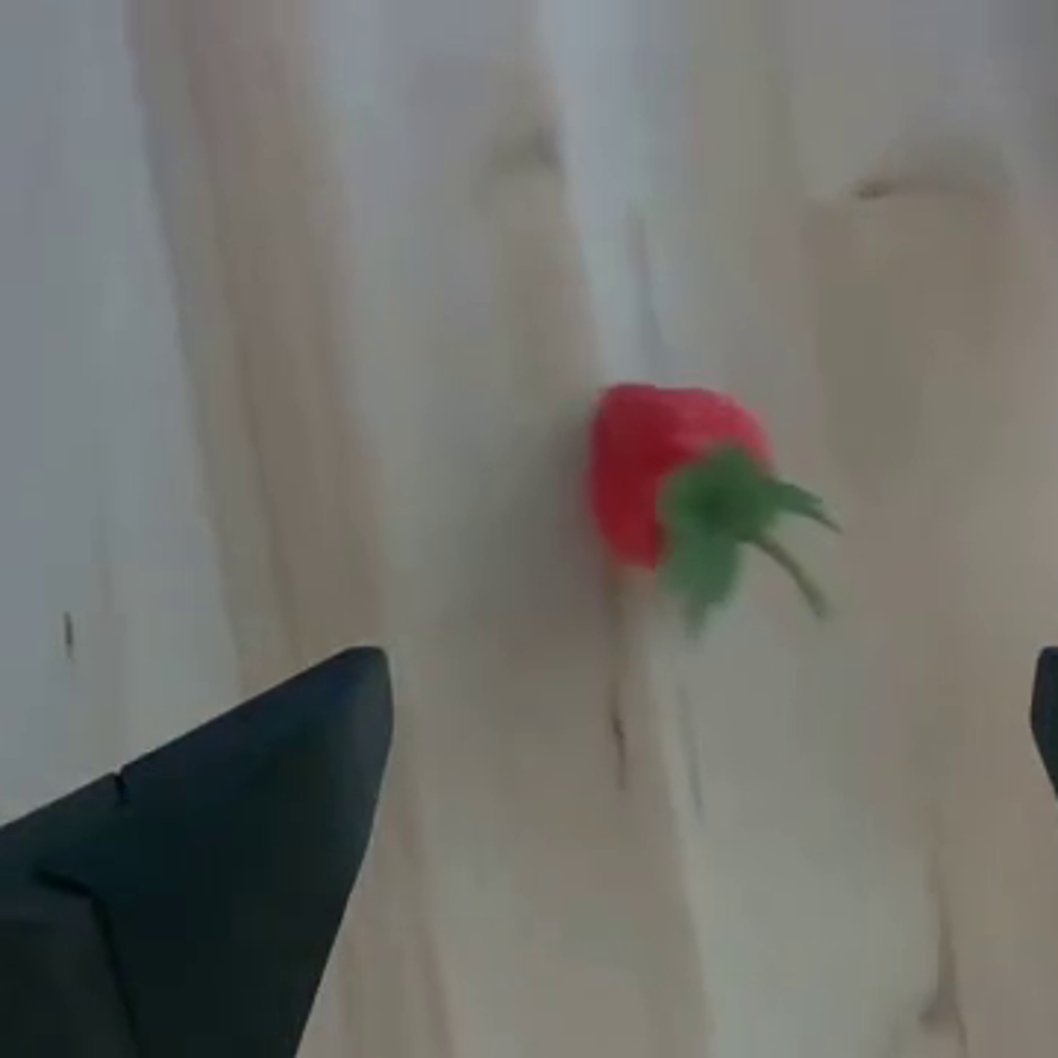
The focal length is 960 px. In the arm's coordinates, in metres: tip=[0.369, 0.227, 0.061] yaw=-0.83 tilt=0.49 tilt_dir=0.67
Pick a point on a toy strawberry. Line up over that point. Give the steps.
Toy strawberry: pixel (677, 483)
Spot straight below the gripper: (692, 673)
Error right in the picture ≈ -0.005 m
Error up in the picture ≈ 0.029 m
Picture right, in the arm's axes = (cos(yaw), sin(yaw)) = (cos(-0.83), sin(-0.83)) = (0.675, -0.738)
Picture up, in the arm's axes = (-sin(yaw), cos(yaw)) = (0.738, 0.675)
Move = error right × picture right + error up × picture up = -0.005 × (0.675, -0.738) + 0.029 × (0.738, 0.675) = (0.018, 0.023) m
Target = tip + move = (0.369, 0.227) + (0.018, 0.023) = (0.387, 0.250) m
Distance to move = √(0.018² + 0.023²) = 0.029 m
Lined up before the move (within 0.02 m)? 0.029 ≥ 0.02, so no
